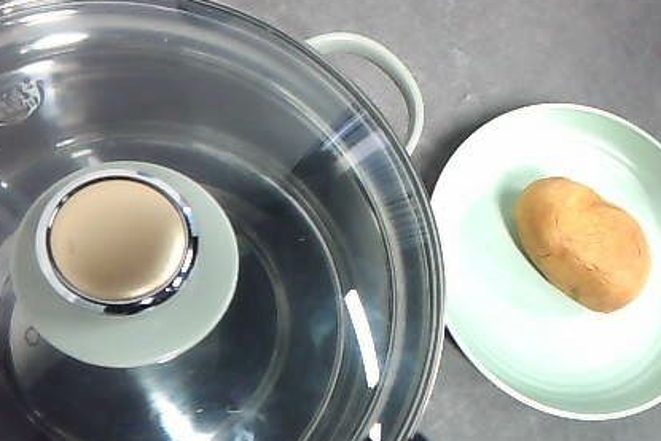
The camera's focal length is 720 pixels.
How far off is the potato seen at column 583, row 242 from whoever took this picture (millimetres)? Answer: Approximately 431 mm
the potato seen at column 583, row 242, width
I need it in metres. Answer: Approximately 0.060 m
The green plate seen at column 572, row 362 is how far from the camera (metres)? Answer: Approximately 0.466 m
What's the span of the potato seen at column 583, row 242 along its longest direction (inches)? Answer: Approximately 3.6 in
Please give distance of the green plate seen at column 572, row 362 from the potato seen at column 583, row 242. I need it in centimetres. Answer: Approximately 8.3 cm
